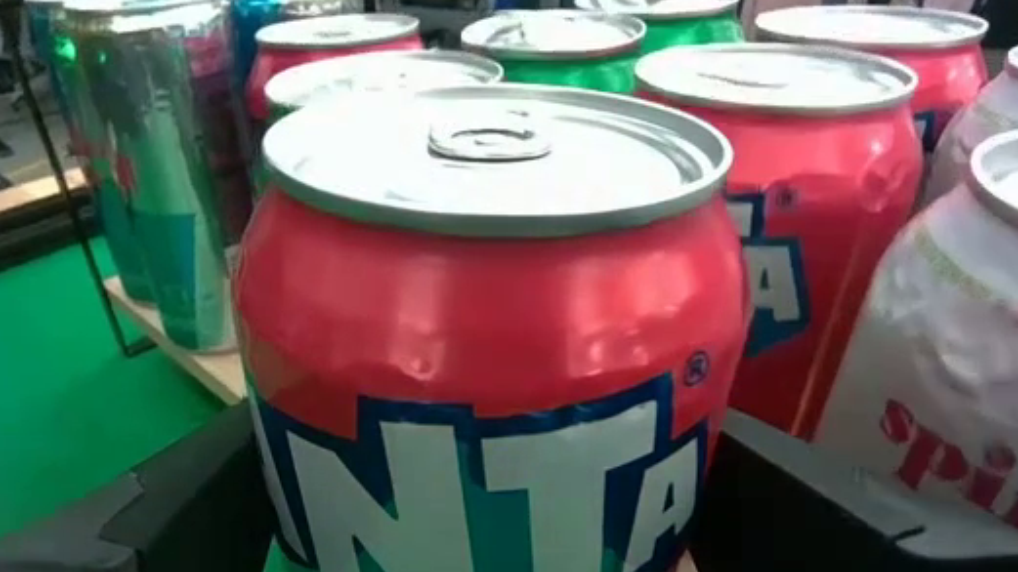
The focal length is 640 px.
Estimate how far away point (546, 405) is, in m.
0.062
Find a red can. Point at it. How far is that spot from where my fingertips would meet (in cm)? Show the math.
Where the fingertips would meet: pixel (487, 422), depth: about 10.9 cm
Red can: pixel (493, 385), depth: about 6.1 cm
Forward = object depth - fingertip depth = 6.1 - 10.9 = -4.8 cm
Right of the fingertips: about -0.4 cm
Down from the fingertips: about -1.2 cm
Distance = sqrt(forward^2 + right^2 + down^2) = sqrt((-4.8)^2 + (-0.4)^2 + (-1.2)^2) = 5.0 cm
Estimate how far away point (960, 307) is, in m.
0.078
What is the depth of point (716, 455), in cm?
8.8
